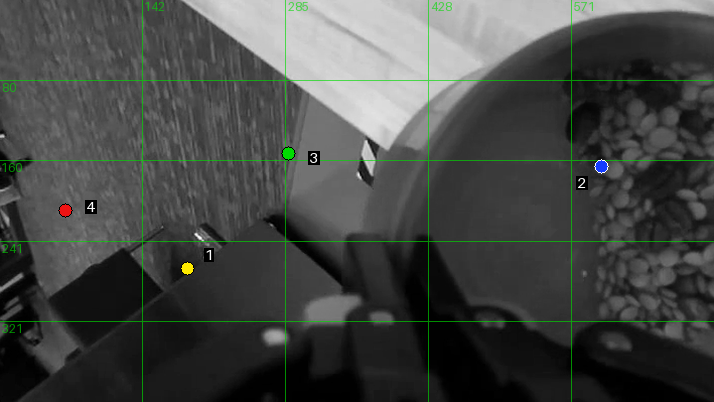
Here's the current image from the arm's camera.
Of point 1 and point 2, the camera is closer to point 2.
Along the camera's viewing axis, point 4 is 382.3 cm out.
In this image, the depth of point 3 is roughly 213.4 cm.
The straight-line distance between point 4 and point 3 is 218.5 cm.
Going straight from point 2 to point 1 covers 298.2 cm.
